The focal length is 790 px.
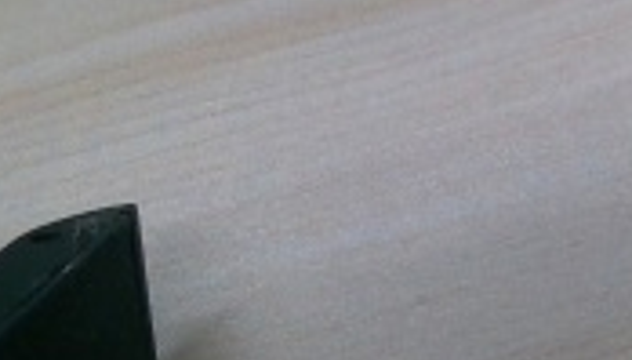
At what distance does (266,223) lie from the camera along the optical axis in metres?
0.11

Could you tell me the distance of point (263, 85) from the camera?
123mm

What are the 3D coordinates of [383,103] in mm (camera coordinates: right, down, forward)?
(10, -11, 118)

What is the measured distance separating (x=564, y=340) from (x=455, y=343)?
0.046ft

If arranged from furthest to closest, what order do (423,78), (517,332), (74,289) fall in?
1. (423,78)
2. (517,332)
3. (74,289)

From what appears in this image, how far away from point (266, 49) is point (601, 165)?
5.4 cm

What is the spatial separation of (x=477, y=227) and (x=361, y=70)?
0.03 meters

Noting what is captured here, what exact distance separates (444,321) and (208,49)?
57 mm

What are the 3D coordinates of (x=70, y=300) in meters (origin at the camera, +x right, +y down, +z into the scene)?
(-0.022, 0.011, 0.077)

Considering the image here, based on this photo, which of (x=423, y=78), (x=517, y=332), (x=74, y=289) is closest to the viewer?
(x=74, y=289)

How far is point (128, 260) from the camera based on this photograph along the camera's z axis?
0.286 ft

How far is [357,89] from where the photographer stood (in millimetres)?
120

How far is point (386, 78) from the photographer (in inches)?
4.73

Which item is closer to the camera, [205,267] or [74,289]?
[74,289]

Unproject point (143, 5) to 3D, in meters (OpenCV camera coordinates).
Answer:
(-0.027, -0.028, 0.134)

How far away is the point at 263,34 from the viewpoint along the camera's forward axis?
128mm

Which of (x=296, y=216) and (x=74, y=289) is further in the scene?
(x=296, y=216)

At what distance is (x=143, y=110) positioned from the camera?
0.12 meters

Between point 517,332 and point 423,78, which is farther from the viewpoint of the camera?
point 423,78

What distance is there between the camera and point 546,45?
11.8 cm

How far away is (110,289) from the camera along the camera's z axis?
0.08m

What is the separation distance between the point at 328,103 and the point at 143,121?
0.090ft
